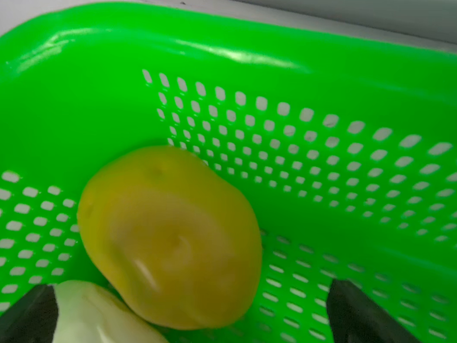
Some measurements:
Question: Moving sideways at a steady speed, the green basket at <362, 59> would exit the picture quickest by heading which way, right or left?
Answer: right

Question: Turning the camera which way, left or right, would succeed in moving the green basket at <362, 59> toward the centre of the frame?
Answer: right

